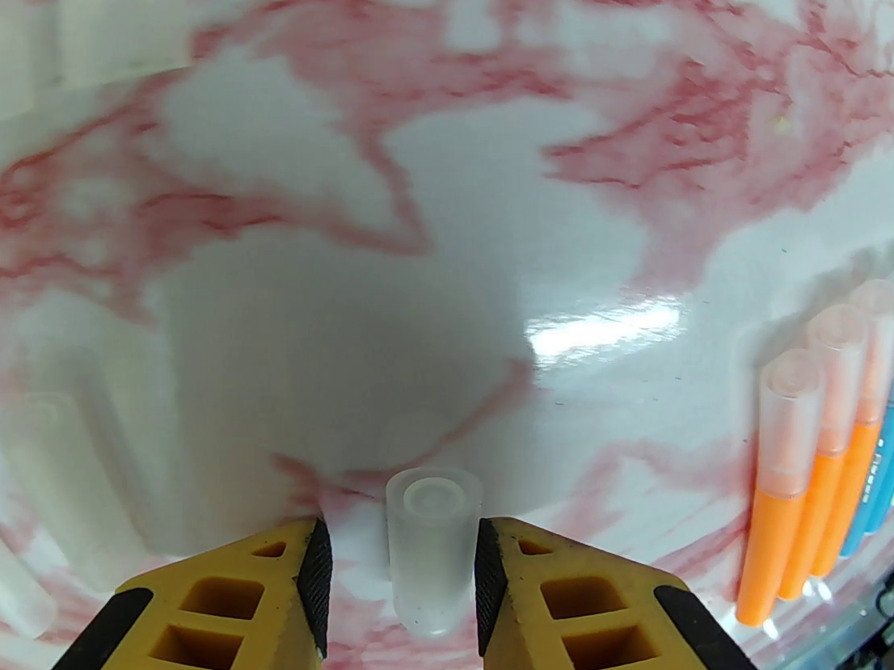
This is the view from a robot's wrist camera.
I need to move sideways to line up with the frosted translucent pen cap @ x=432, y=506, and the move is one centimetre right.
